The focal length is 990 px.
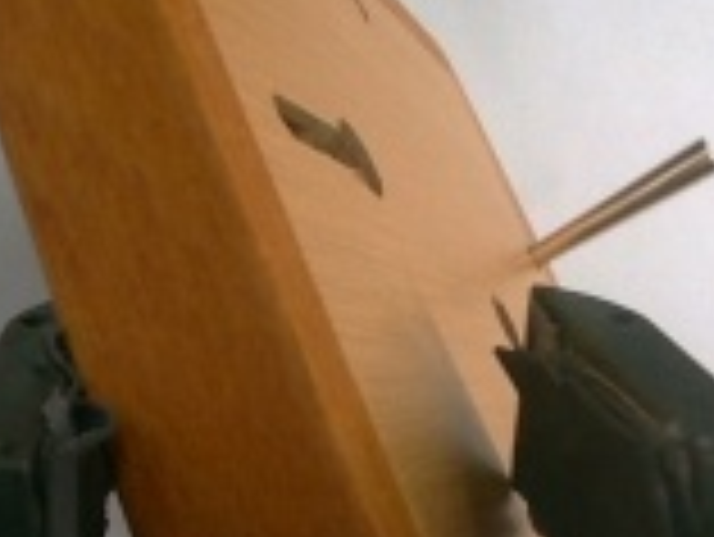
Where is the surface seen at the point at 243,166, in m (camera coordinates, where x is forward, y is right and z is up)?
(0.076, -0.009, 0.008)

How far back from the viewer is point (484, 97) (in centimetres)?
28.2

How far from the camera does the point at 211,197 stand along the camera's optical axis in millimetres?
75

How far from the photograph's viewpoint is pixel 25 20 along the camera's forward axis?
80 millimetres

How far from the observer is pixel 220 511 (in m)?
0.074

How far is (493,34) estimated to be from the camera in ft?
0.976

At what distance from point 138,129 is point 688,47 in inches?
12.77

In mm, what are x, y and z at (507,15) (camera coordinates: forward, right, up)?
(306, 43, 75)

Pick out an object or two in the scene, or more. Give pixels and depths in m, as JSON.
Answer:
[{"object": "board", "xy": [229, 225], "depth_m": 0.075}]

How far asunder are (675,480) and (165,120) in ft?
0.152

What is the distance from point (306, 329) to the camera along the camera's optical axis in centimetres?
7.4

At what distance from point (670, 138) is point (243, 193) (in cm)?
28.0

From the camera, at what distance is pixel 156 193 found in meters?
0.077

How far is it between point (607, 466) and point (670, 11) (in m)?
0.321

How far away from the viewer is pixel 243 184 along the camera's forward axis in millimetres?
75
